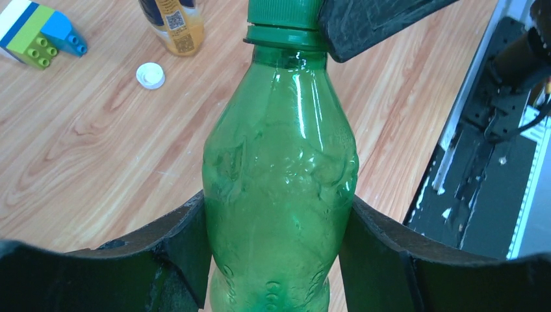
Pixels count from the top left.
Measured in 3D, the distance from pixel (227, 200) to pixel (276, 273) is 0.032 m.
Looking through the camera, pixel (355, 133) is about 0.347 m away.
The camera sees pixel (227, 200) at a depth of 0.099 m.
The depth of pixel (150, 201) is 0.300 m.
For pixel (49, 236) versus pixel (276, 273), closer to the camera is pixel (276, 273).
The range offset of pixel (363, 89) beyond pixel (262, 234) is 0.270 m.
